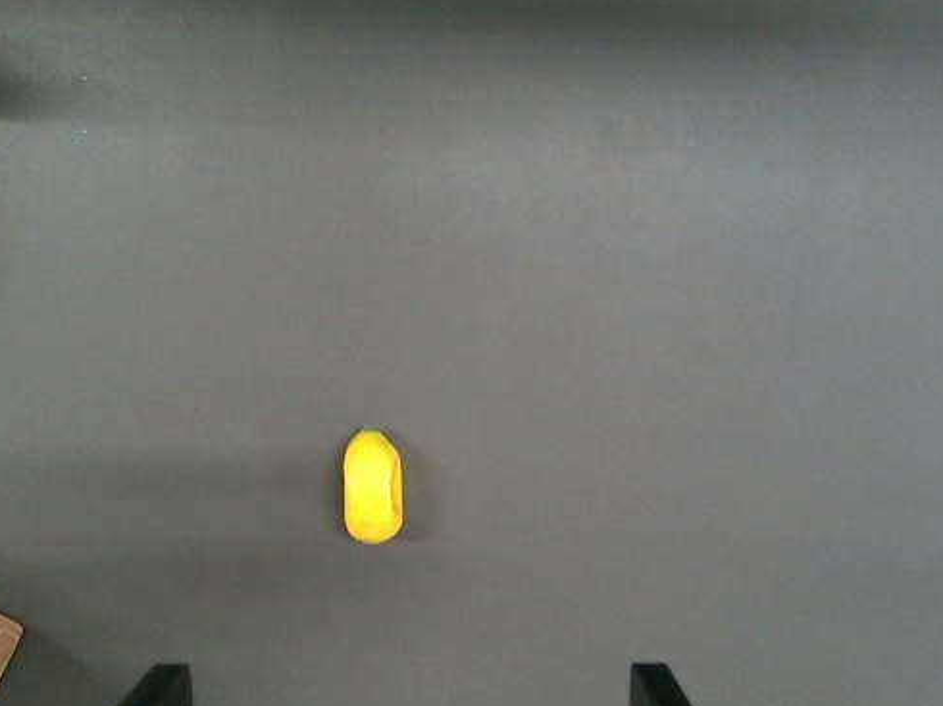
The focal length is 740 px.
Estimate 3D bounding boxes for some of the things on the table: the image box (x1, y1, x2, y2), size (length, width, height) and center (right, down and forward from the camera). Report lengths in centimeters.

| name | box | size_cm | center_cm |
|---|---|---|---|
| yellow object | [343, 429, 402, 544] | [8.0, 3.9, 5.3] | [-7.3, 9.8, 55.7] |

